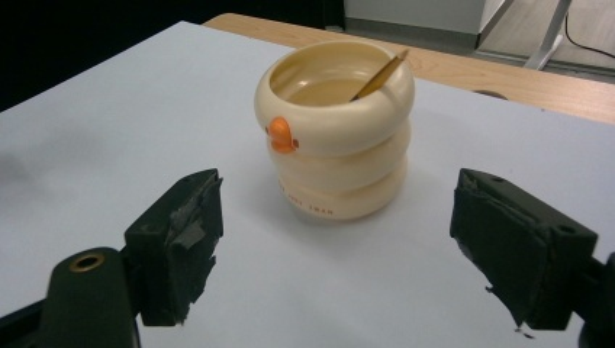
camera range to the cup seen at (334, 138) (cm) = 17.4
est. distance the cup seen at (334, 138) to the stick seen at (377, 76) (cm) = 5.0
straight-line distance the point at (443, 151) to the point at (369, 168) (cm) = 10.8
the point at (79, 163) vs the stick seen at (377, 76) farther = point at (79, 163)
